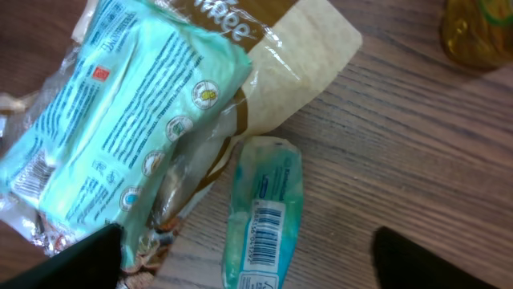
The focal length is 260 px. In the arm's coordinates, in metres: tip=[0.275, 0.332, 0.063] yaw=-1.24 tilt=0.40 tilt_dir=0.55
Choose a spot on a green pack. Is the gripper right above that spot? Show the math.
Green pack: pixel (161, 73)
Where the gripper would land: (258, 217)
Offset right in the image ≈ -0.042 m
Offset up in the image ≈ 0.065 m
Image right, in the arm's axes = (cos(yaw), sin(yaw)) = (cos(-1.24), sin(-1.24)) = (0.325, -0.946)
Image up, in the arm's axes = (-sin(yaw), cos(yaw)) = (0.946, 0.325)
Move = offset right × image right + offset up × image up = -0.042 × (0.325, -0.946) + 0.065 × (0.946, 0.325) = (0.048, 0.061) m
Goal = tip + move = (0.275, 0.332) + (0.048, 0.061) = (0.323, 0.393) m
Length of the move = √(0.048² + 0.061²) = 0.078 m
Lined up (within 0.02 m)? 0.078 ≥ 0.02, so no
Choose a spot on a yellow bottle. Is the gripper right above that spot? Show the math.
Yellow bottle: pixel (478, 19)
Where the gripper would land: (258, 217)
Offset right in the image ≈ 0.105 m
Offset up in the image ≈ 0.094 m
Image right, in the arm's axes = (cos(yaw), sin(yaw)) = (cos(-1.24), sin(-1.24)) = (0.325, -0.946)
Image up, in the arm's axes = (-sin(yaw), cos(yaw)) = (0.946, 0.325)
Move = offset right × image right + offset up × image up = 0.105 × (0.325, -0.946) + 0.094 × (0.946, 0.325) = (0.123, -0.069) m
Goal = tip + move = (0.275, 0.332) + (0.123, -0.069) = (0.398, 0.263) m
Length of the move = √(0.123² + (-0.069)²) = 0.141 m
Lined up (within 0.02 m)? 0.141 ≥ 0.02, so no
